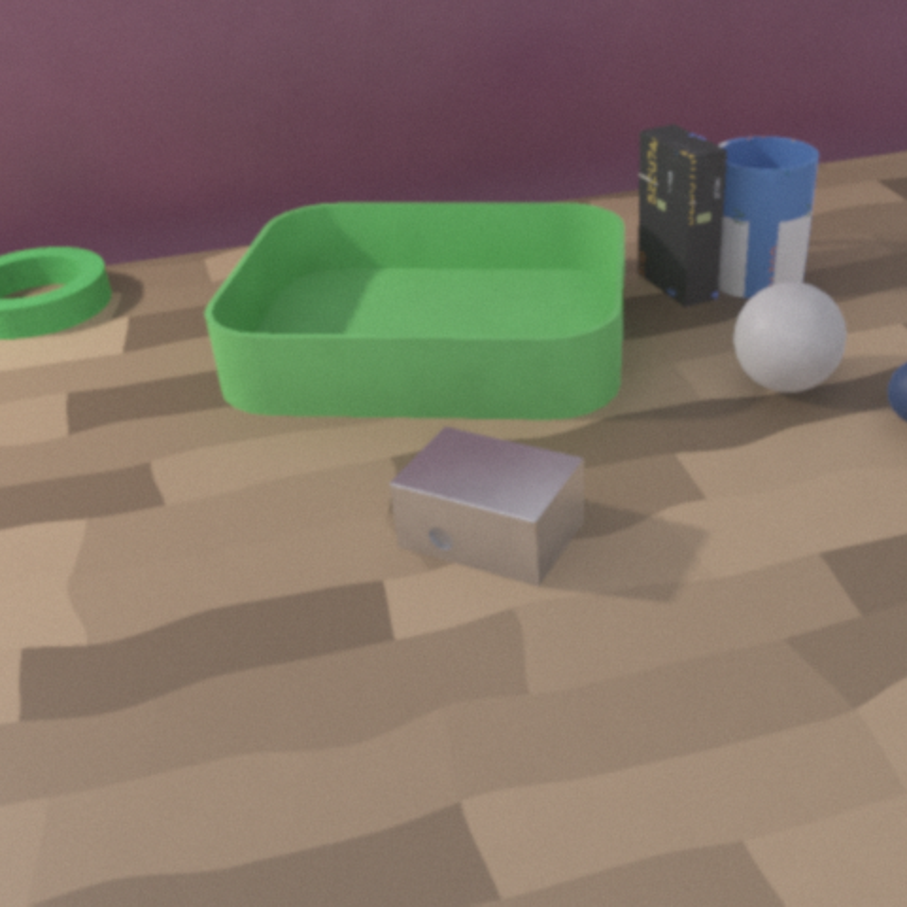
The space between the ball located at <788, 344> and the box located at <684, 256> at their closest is 89 millimeters.
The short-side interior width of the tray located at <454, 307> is 206 millimeters.
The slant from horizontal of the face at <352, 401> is 90 deg.
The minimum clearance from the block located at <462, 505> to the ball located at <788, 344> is 156 millimeters.
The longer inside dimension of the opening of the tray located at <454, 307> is 252 millimeters.
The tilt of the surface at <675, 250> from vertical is 0 deg.
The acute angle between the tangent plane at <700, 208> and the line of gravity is 0 deg.
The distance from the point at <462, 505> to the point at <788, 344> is 231 millimeters.
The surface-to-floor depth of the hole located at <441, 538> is 4 millimeters.
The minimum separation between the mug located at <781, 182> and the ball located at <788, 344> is 89 millimeters.
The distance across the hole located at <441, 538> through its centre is 14 millimeters.
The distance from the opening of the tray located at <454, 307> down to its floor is 51 millimeters.
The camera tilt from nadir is 56 deg.
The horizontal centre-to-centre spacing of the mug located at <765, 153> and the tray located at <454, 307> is 247 millimeters.
